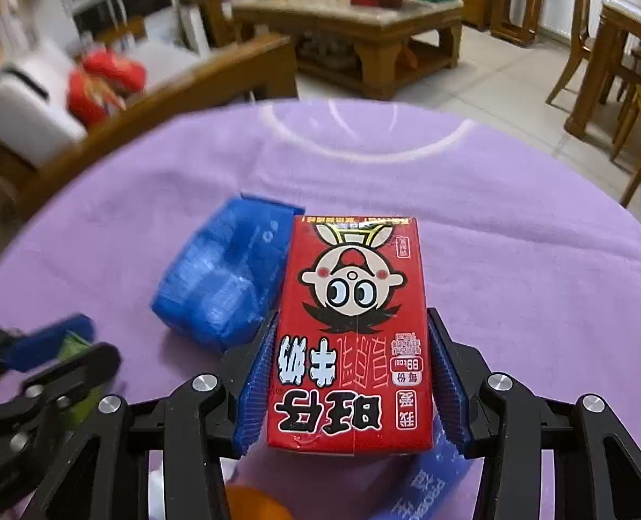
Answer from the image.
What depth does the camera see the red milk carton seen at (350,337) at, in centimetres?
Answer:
around 10.2 centimetres
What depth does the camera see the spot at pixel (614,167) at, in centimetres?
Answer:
around 113.8 centimetres
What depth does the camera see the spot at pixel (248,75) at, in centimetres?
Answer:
around 75.6 centimetres
